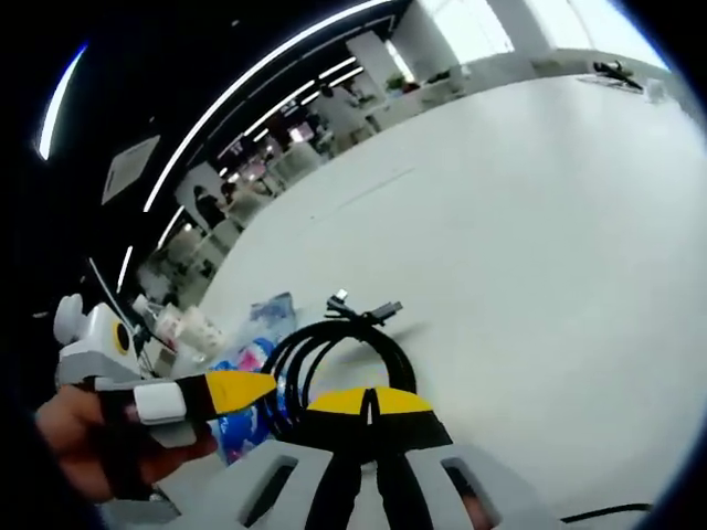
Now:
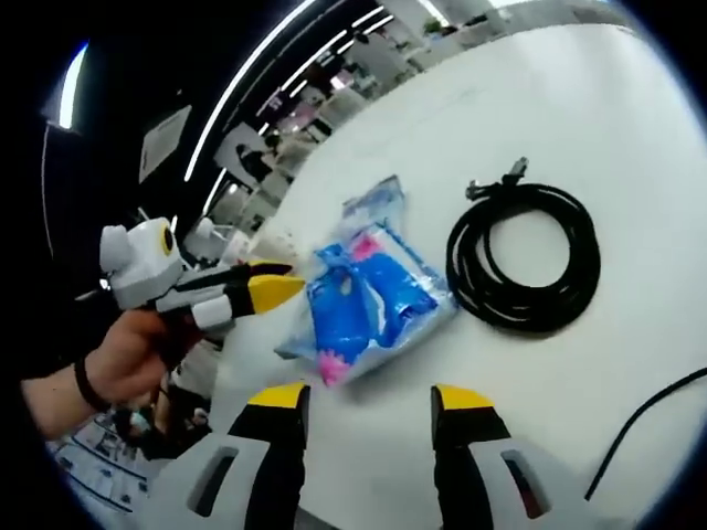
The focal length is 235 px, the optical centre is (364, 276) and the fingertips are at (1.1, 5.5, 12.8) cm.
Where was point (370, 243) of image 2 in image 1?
[251, 358]
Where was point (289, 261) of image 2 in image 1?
[209, 349]
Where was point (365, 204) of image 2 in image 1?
[265, 314]
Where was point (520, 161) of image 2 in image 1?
[393, 305]
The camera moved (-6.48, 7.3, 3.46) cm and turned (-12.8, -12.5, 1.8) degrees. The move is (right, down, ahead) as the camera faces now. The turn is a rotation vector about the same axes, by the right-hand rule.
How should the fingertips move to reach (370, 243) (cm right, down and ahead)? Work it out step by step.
Same point in image 1: (251, 358)
Lens distortion: too large to triangulate
Depth by eye: about 22.5 cm
Right of the camera = (x - centre x) * depth / focal length = (370 - 364) * 22.5 / 235 = 0.6 cm
Down from the camera = (y - centre y) * depth / focal length = (243 - 276) * 22.5 / 235 = -3.2 cm
From the fingertips = (right, down, depth) - fingertips = (0.6, -3.2, 22.5) - (1.1, 5.5, 12.8) = (-0.5, -8.7, 9.7) cm
Between the fingers? no
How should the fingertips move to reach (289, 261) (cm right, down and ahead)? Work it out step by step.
Same point in image 1: (209, 349)
Lens distortion: too large to triangulate
Depth by eye: about 34.6 cm
Right of the camera: about -11.4 cm
Down from the camera: about -2.4 cm
From the fingertips = (right, down, depth) - fingertips = (-11.4, -2.4, 34.6) - (1.1, 5.5, 12.8) = (-12.5, -7.9, 21.8) cm
Between the fingers? no
